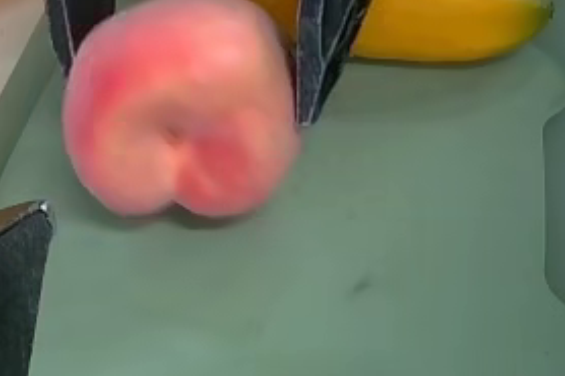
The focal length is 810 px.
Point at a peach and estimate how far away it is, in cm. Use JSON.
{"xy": [177, 106], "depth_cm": 20.5}
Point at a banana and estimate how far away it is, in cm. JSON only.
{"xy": [440, 9], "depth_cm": 25.7}
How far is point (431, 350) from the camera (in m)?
0.21
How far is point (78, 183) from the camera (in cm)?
25.9
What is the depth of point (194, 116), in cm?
20.6
